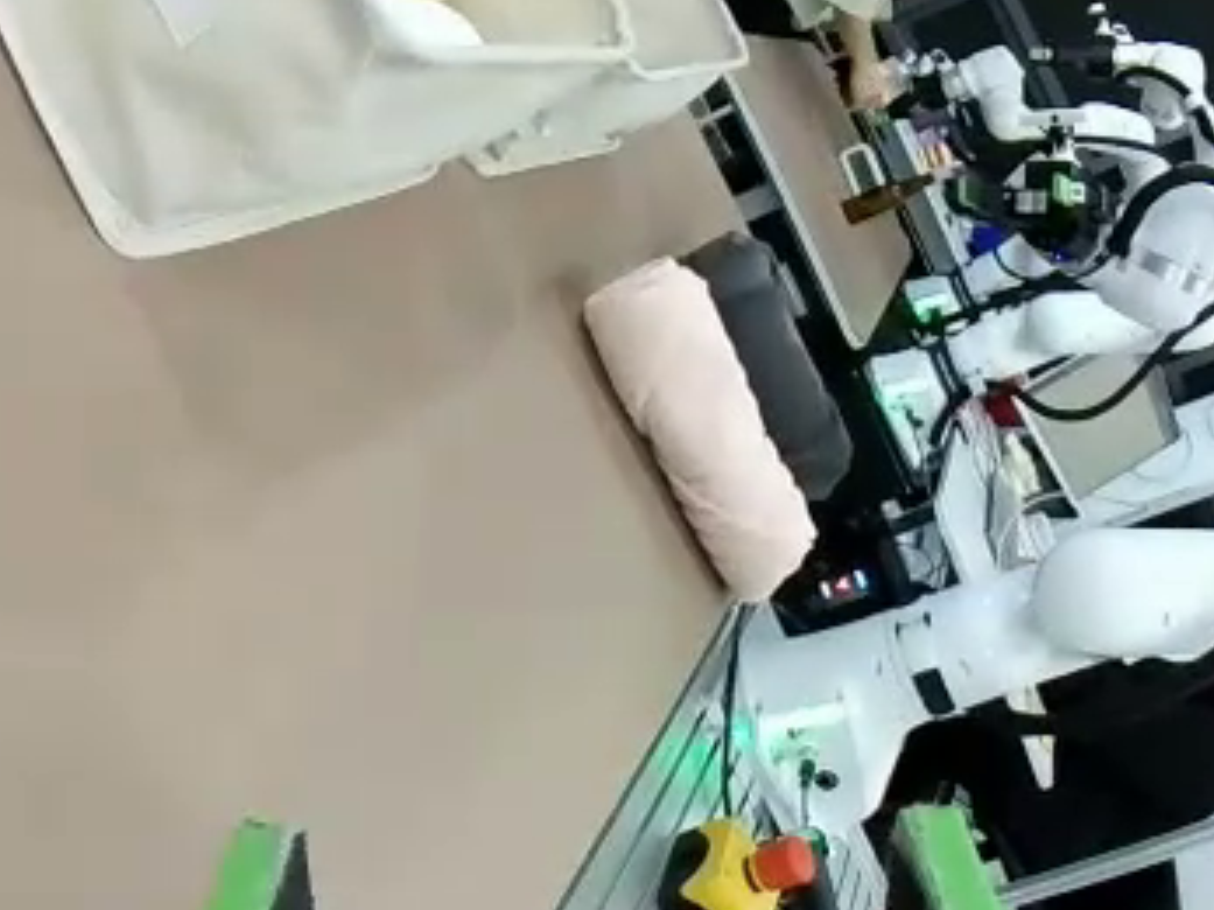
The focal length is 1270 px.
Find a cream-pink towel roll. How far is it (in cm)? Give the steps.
Location: (652, 323)
Edges: (631, 276), (776, 587)
Apparent span = √((776 - 631)² + (587 - 276)²) = 343 px
Physical span ≈ 21.2 cm
Distance from the camera = focal length · physical span / apparent span = 1270 · 21.2 / 343 = 78.5 cm
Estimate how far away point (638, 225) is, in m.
0.94
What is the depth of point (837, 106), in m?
2.80
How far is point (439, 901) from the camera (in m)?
0.45
